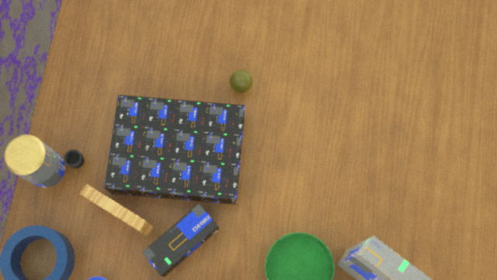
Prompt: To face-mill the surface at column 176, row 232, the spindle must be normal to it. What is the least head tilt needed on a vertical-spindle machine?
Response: ~0 deg

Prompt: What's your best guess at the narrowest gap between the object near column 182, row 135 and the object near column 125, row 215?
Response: ~1.0 cm

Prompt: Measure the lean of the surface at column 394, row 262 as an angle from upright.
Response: ~90 deg

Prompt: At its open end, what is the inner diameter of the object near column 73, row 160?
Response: ~2.4 cm

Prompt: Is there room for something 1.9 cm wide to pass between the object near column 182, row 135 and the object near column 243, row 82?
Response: yep

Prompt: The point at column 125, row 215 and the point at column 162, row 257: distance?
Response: ~9.3 cm

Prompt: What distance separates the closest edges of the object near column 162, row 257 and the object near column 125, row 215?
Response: ~2.2 cm

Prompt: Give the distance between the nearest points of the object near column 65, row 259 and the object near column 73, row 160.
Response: ~11.0 cm

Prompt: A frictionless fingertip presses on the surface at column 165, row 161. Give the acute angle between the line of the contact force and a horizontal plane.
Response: ~90 deg

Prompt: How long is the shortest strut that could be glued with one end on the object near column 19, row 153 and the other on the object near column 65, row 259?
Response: ~7.1 cm

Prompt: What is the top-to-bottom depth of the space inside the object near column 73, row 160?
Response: ~2.0 cm

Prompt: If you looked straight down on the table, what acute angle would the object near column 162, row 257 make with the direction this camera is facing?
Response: ~48 deg

